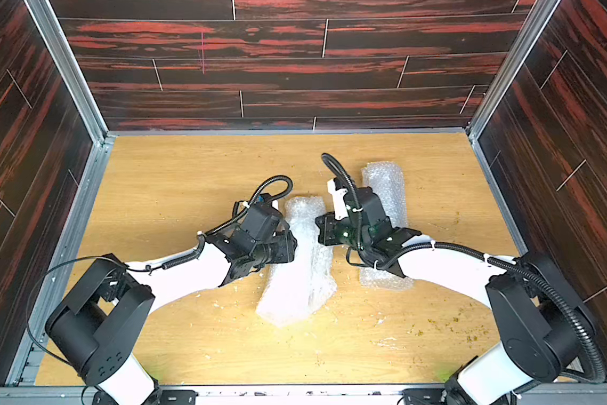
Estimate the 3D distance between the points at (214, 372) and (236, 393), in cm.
6.1
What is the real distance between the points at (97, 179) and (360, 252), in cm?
79.5
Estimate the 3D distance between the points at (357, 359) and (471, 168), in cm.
64.7
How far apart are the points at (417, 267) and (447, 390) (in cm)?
26.2
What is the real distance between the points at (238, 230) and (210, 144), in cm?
55.3
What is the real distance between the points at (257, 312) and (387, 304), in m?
0.299
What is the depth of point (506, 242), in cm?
98.7
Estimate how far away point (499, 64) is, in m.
1.081
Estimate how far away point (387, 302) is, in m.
0.885
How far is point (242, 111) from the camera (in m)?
1.189
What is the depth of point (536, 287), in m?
0.510
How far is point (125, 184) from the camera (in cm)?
110.4
